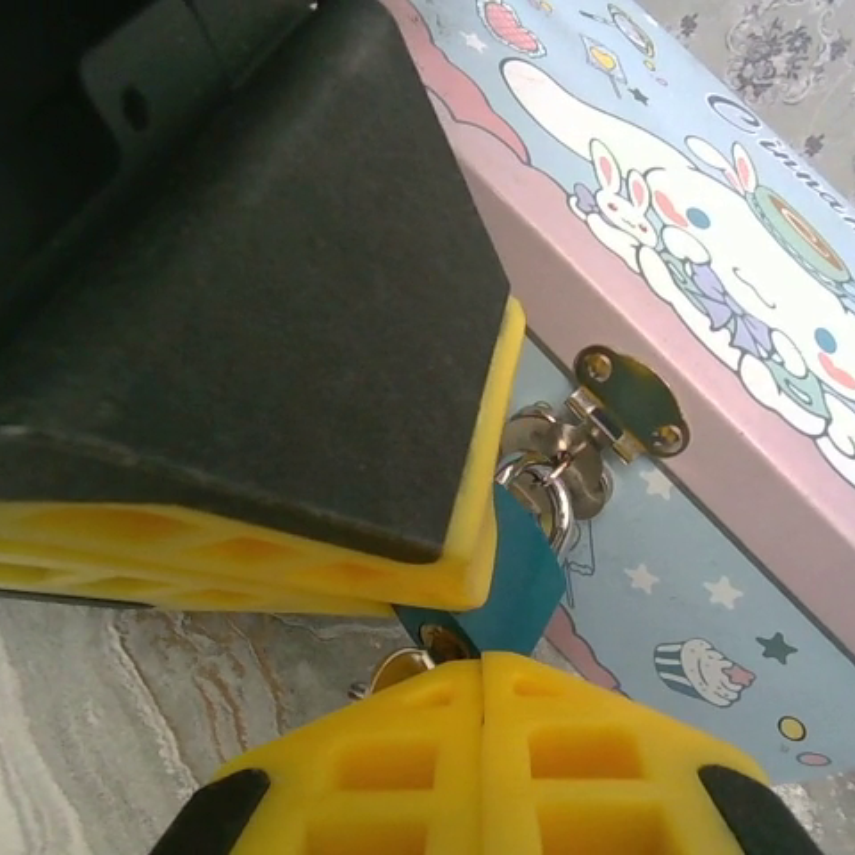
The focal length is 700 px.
Give the along-axis distance from the fingertip plane to the tiny blue padlock. Reply in plain English.

Moving straight along its axis, the tool tip reaches the level of the tiny blue padlock after 1.5 cm.

Sideways move to line up with the tiny blue padlock, please. Reply in plain English.

For the fingers to line up with the tiny blue padlock, the hand should shift 0.7 cm to the right.

The tiny blue padlock: how far above or below the gripper axis, as the wrist camera sees it? Reply in plain English.

Looking through the wrist camera, the vertical separation between the gripper's forward line and the tiny blue padlock is 0.6 cm up.

